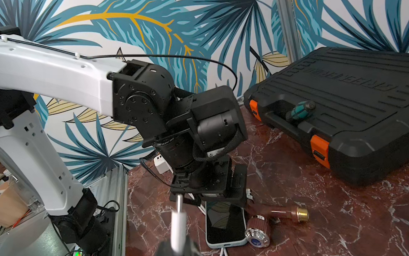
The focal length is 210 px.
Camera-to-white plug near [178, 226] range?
It's 0.09m away.

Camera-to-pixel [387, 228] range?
It's 0.32m away.

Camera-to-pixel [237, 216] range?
It's 0.40m away.

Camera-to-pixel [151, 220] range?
It's 0.49m away.

